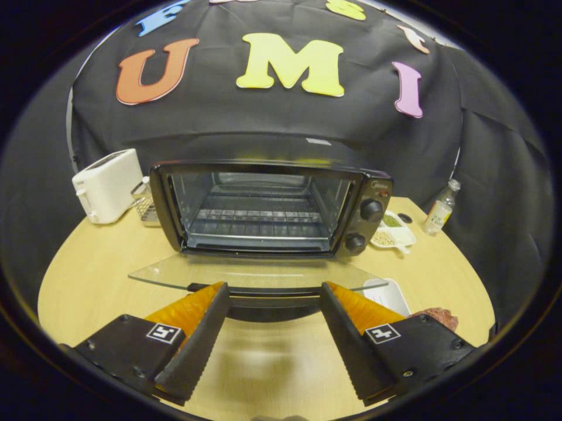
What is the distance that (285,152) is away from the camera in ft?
0.907

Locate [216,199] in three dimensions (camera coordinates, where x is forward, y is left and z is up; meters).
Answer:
(0.408, 0.144, 0.028)

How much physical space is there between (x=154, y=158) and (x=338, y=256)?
0.650m

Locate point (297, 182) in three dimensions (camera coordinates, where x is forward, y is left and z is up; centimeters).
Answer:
(48.8, -4.4, 8.3)

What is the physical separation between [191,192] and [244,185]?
0.611 feet

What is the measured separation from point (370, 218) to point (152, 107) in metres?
0.712

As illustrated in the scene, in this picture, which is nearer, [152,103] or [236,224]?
[236,224]

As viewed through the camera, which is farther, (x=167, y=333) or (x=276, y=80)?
(x=276, y=80)

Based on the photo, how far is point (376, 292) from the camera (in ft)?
0.897

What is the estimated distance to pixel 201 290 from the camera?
0.123 meters

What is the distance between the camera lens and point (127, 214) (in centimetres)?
40.8

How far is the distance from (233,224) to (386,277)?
33.2 centimetres

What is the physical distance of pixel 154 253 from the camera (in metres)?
0.312

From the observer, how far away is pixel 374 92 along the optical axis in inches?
19.21

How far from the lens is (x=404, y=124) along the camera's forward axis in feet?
1.826

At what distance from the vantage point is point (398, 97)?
48.4 centimetres

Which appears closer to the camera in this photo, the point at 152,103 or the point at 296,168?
the point at 296,168

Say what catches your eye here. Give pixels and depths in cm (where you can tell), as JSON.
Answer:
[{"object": "desk", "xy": [90, 275]}, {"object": "toaster oven", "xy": [271, 207], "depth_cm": 41.2}]
